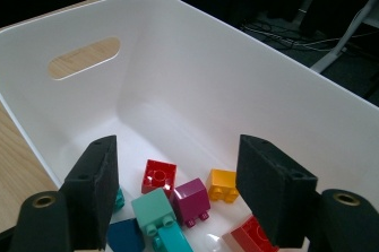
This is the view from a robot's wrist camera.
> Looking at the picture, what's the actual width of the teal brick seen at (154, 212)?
~3.0 centimetres
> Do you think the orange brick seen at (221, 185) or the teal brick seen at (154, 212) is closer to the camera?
the teal brick
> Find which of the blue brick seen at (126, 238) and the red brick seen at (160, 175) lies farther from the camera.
the red brick
